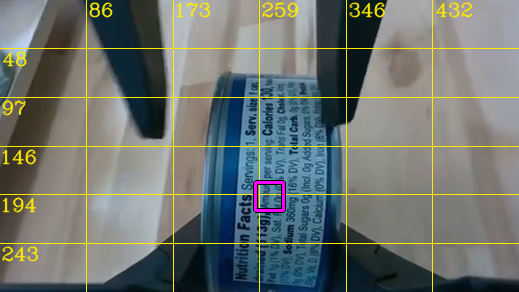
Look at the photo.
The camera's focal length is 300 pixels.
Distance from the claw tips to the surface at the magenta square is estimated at 0.04 meters.
